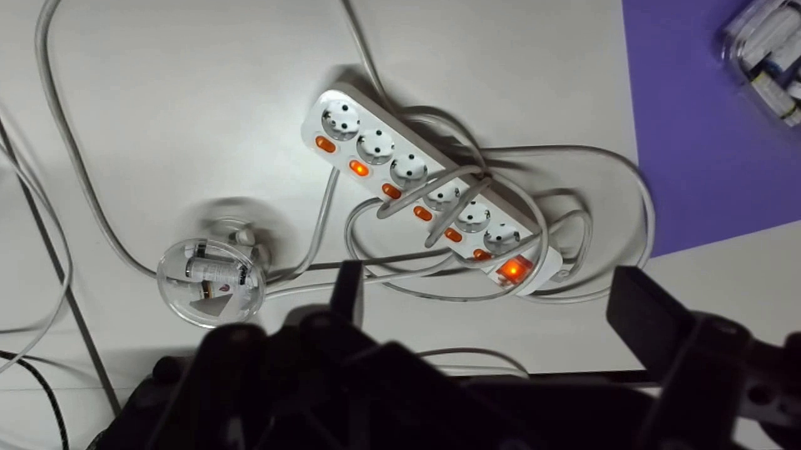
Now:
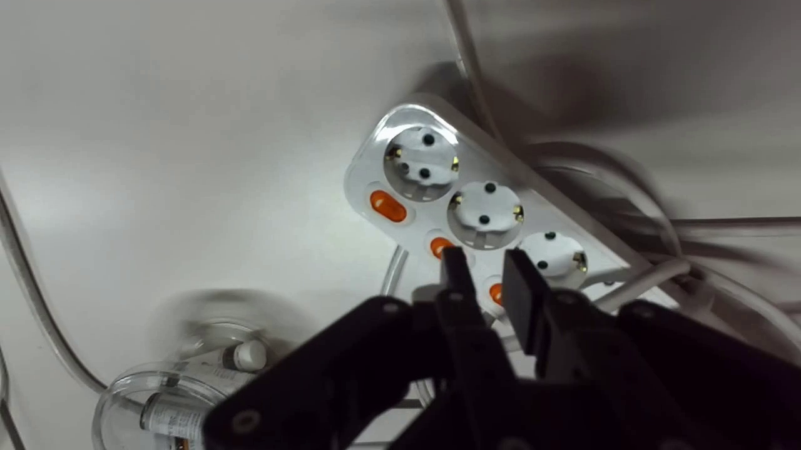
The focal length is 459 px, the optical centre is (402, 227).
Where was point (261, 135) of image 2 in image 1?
[248, 102]
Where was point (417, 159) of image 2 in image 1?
[339, 118]
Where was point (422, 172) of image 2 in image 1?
[342, 125]
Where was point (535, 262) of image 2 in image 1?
[405, 172]
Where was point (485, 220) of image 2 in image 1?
[378, 150]
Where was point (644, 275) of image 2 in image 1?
[450, 172]
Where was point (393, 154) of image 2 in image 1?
[326, 116]
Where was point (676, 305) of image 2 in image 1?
[468, 186]
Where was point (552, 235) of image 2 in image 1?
[412, 156]
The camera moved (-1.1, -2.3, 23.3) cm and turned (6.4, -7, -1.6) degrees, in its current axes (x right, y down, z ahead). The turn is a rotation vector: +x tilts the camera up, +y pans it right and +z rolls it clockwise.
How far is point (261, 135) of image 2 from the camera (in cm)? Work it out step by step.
Same point in image 1: (248, 102)
Lens distortion: small
Without the rotation = (248, 102) rotated by (-6.4, 7, 1.6) degrees = (314, 156)
Disparity in x = 314 − 261 = 53 px
Pixels from centre = 314 − 402 = -88 px
Depth = (focal length × move right − pixels from centre × move ahead) ÷ disparity = (459 × (-1.1) − (-88) × 23.3) ÷ 53 = (-504.9 − (-2050.4)) ÷ 53 = 1545.5 ÷ 53 = 29.2 cm
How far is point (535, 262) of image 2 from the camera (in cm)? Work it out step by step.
Same point in image 1: (405, 172)
Lens distortion: small
Without the rotation = (405, 172) rotated by (-6.4, 7, 1.6) degrees = (462, 224)
Disparity in x = 462 − 535 = -73 px
Pixels from centre = 462 − 402 = 60 px
Depth = (focal length × move right − pixels from centre × move ahead) ÷ disparity = (459 × (-1.1) − 60 × 23.3) ÷ (-73) = (-504.9 − 1398) ÷ (-73) = -1902.9 ÷ (-73) = 26.1 cm
